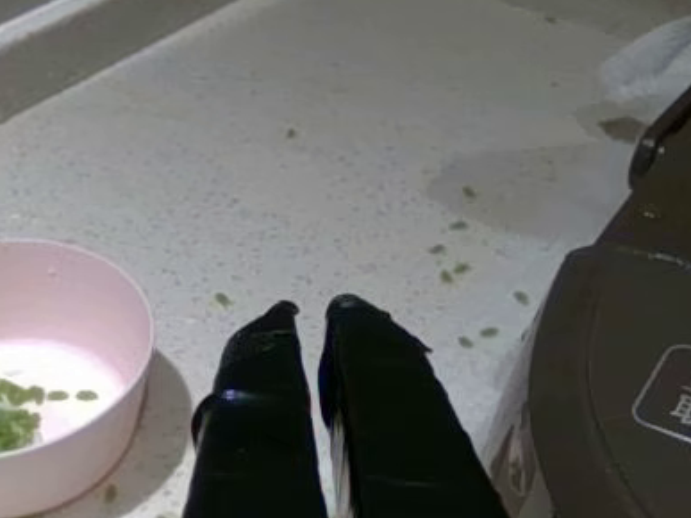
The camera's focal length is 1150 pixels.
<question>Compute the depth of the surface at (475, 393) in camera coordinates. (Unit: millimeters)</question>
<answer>Approx. 439 millimeters</answer>
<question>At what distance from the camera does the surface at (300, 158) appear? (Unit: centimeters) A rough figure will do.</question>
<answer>Approx. 58 centimeters</answer>
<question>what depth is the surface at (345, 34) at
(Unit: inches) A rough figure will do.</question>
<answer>Approx. 27 inches</answer>
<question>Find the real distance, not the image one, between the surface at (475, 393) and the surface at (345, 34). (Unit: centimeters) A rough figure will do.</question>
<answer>Approx. 31 centimeters</answer>
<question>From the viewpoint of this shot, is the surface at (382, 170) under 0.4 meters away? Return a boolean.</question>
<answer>False</answer>
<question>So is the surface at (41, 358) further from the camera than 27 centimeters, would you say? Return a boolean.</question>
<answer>True</answer>
